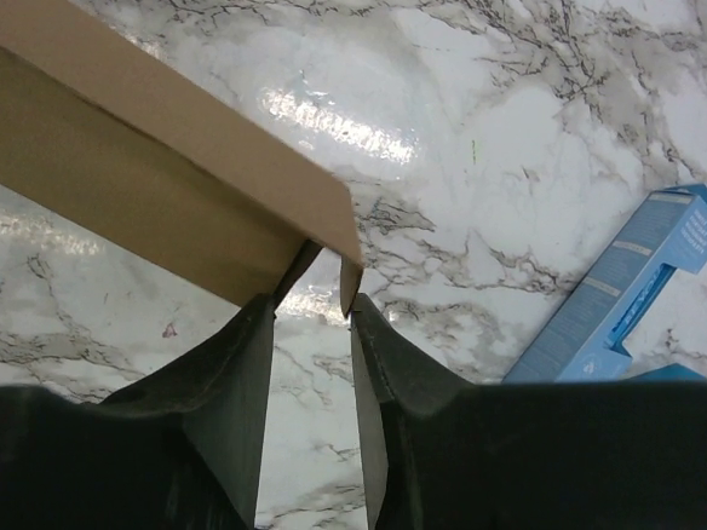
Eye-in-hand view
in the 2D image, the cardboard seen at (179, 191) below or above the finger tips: above
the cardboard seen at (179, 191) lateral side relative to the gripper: left
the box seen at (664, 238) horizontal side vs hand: right
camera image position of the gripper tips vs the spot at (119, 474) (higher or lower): higher
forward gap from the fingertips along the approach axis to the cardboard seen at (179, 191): 31 mm
